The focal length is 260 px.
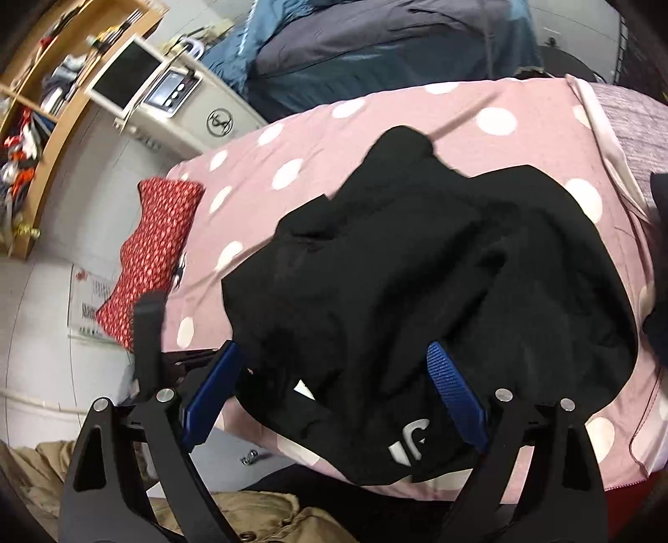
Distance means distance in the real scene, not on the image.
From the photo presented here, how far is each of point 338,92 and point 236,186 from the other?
0.793m

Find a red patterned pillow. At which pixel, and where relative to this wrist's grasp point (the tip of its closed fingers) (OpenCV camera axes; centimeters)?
[155, 251], offset (-43.4, -8.3, 38.3)

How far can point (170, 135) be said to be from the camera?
0.781 m

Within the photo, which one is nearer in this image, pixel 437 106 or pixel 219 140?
pixel 437 106

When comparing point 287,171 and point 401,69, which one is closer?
point 287,171

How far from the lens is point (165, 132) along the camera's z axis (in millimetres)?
759

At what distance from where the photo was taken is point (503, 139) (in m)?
0.280

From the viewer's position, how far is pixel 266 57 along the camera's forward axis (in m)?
0.894

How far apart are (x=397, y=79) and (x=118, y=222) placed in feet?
5.388

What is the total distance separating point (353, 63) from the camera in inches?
29.10

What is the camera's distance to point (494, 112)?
29.4cm

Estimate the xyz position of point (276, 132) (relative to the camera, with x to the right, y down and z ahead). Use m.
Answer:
(-0.132, -0.320, 0.523)

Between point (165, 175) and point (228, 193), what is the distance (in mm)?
1155

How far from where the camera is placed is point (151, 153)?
1116 millimetres

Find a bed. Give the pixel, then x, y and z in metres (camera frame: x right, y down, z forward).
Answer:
(418, 109), at (0.149, -0.282, 0.366)

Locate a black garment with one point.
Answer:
(418, 284)

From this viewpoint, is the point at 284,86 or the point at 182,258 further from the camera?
the point at 284,86

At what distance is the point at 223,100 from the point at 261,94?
1.190 ft

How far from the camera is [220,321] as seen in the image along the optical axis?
0.420 meters

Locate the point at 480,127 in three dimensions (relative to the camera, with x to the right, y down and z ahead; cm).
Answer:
(22.8, -22.1, 30.3)
